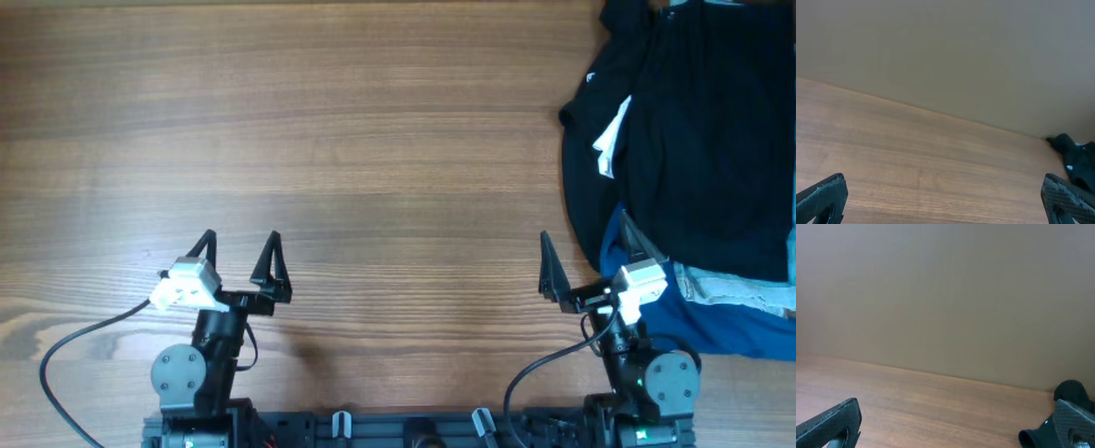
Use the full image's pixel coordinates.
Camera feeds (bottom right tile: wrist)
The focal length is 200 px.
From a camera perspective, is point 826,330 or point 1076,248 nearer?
point 1076,248

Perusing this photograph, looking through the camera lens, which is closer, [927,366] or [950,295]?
[950,295]

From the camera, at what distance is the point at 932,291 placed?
618 millimetres

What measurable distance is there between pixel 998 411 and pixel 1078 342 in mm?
288

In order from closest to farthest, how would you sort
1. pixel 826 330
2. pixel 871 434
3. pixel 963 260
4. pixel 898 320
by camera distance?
1. pixel 871 434
2. pixel 963 260
3. pixel 898 320
4. pixel 826 330

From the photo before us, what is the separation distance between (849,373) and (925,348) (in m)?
0.267

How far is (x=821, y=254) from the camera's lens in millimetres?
713

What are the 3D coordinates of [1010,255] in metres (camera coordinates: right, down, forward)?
(0.171, -0.211, 0.515)

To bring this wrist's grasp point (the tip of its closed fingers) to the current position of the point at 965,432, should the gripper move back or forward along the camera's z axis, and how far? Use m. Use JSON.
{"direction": "forward", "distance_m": 0.326}

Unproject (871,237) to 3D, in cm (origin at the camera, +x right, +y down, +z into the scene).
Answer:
(-22.6, -30.2, 63.3)

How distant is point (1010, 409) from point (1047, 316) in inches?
10.53

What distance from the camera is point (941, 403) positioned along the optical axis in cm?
52.6

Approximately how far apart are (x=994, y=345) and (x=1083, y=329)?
245 mm

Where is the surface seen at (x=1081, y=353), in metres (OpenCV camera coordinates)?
(0.376, 0.049, 0.527)

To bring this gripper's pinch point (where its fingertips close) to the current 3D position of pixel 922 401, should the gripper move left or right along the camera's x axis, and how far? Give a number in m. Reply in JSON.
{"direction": "left", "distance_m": 0.067}

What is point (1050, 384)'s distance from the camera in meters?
0.581

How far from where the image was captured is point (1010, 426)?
43.9cm

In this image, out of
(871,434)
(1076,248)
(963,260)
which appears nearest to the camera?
(871,434)

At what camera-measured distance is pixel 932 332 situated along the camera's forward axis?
65.9 cm

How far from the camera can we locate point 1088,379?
0.542m

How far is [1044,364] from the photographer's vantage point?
57.0 centimetres

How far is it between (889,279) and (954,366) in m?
0.347

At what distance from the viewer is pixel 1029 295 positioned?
1.734 ft

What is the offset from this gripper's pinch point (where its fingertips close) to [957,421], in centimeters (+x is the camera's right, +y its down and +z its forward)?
(2.1, 16.0, 36.2)

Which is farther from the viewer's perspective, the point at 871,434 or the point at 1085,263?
the point at 1085,263

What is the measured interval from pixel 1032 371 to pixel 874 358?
0.555m

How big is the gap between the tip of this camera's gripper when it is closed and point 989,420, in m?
0.409
